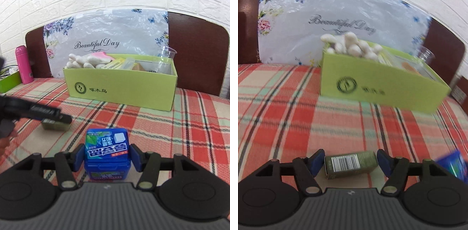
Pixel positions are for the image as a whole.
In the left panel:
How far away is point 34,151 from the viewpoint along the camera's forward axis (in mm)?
208

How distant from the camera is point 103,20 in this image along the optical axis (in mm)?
343

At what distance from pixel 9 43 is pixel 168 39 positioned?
2.829 ft

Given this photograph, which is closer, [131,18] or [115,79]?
[115,79]

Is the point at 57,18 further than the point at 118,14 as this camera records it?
Yes

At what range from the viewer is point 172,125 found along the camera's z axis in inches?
9.93

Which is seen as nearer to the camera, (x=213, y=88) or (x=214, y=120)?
(x=214, y=120)

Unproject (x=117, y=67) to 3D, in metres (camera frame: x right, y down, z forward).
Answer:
(0.008, -0.122, 0.323)

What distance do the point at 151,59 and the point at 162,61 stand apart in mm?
34

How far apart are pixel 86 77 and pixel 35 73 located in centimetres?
45.5

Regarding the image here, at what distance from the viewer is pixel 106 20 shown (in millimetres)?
342

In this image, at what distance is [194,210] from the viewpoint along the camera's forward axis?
0.035m

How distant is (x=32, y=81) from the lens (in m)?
0.550

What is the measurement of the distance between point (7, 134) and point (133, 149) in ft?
0.572

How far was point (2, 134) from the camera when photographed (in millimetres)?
134

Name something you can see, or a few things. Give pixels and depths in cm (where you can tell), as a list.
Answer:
- brown headboard [198,49]: 30.2 cm
- clear plastic cup [168,56]
- yellow packet [115,64]: 33.5 cm
- flowered plastic sheet [106,30]: 36.2 cm
- blue tub [107,152]: 12.2 cm
- carton [55,124]

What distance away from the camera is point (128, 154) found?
0.399 ft

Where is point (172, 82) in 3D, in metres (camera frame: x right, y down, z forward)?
(0.116, -0.064, 0.240)
